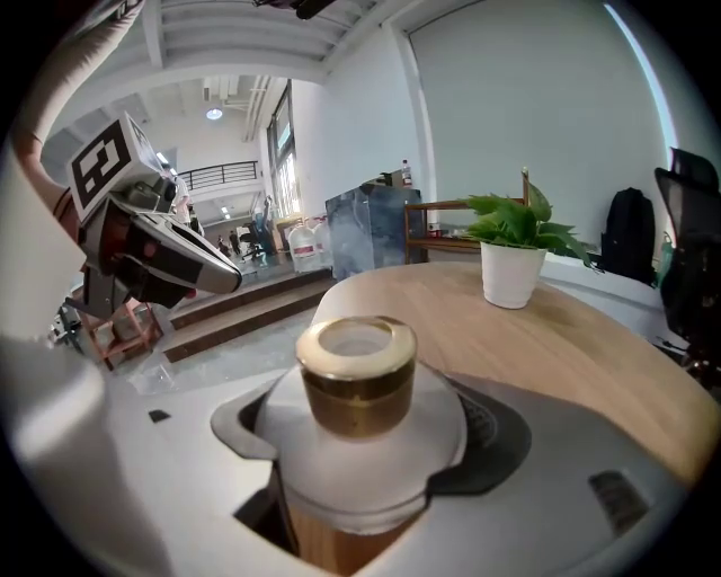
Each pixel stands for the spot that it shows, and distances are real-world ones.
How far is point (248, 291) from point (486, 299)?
1670mm

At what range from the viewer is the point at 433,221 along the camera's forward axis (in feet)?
4.260

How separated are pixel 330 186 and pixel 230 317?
2032mm

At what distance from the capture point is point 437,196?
1.248 metres

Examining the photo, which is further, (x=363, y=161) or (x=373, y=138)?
(x=363, y=161)

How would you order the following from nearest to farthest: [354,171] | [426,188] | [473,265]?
[473,265] < [426,188] < [354,171]

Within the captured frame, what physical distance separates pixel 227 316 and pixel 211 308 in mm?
161

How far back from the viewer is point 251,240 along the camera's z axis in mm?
3051

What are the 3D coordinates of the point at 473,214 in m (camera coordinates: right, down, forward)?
(0.835, -0.549, 1.093)

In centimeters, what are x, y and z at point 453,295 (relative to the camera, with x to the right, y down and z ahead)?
(17.0, 1.5, 29.7)

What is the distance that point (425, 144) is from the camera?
1.072 metres

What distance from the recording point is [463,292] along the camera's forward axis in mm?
304

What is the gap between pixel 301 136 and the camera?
241.0 centimetres

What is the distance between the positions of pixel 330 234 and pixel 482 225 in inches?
50.43

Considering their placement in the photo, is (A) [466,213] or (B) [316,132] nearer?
(A) [466,213]

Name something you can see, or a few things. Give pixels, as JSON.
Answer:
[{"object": "container", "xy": [358, 384]}]

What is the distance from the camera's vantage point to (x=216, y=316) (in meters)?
1.153

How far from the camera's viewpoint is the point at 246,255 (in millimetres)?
3057
